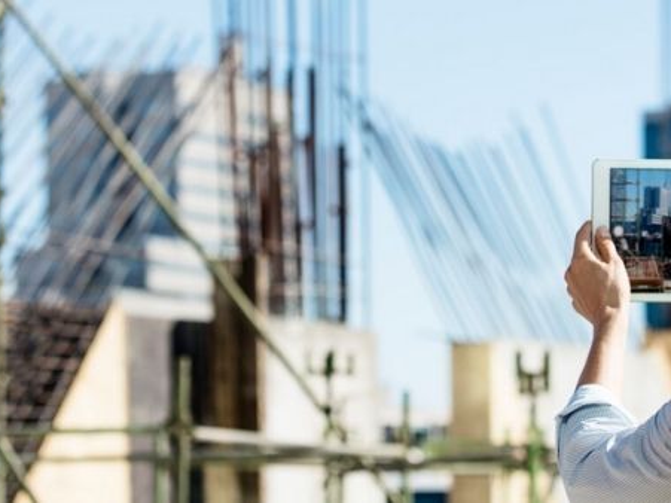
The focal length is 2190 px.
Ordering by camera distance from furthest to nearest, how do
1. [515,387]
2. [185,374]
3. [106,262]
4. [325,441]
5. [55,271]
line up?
[106,262]
[55,271]
[515,387]
[325,441]
[185,374]

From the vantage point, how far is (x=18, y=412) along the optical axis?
39.9ft

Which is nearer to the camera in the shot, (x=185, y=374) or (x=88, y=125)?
(x=185, y=374)

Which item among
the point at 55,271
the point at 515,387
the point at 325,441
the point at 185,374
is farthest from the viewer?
the point at 55,271

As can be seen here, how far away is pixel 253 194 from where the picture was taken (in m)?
15.0

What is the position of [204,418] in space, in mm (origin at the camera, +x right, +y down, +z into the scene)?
(-763, 976, 12768)

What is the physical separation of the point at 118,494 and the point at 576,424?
33.7 feet

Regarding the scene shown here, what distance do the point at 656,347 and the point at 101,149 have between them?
240 inches

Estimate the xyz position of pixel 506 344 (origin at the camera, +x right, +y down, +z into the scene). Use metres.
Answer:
(1.07, 0.58, 13.61)

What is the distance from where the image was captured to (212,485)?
12353 mm

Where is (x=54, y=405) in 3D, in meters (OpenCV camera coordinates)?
(-1.56, 0.85, 12.13)

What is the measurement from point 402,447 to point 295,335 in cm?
373

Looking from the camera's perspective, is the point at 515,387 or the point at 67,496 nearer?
the point at 67,496

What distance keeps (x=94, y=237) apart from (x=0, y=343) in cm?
1037

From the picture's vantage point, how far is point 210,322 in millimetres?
12853

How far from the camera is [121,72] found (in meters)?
23.1

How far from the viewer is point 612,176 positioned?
2218mm

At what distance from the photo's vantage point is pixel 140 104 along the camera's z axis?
1246 inches

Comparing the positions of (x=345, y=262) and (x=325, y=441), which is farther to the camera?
(x=345, y=262)

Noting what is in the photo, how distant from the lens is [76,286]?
696 inches

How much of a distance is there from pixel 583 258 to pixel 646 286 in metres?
0.10

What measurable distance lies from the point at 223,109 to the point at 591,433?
1751cm

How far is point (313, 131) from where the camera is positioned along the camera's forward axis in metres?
15.3
